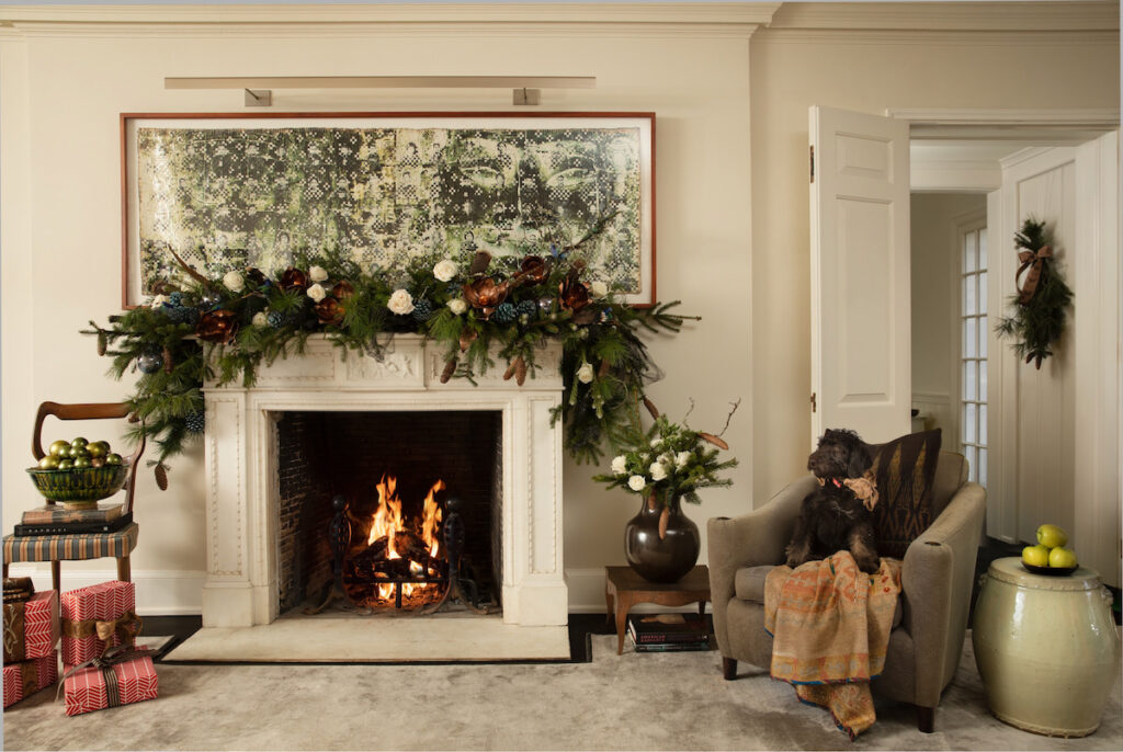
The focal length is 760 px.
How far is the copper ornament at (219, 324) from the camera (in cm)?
321.9
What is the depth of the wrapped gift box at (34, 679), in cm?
275.2
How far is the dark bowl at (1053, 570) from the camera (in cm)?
243.4
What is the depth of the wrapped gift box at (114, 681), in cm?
266.0
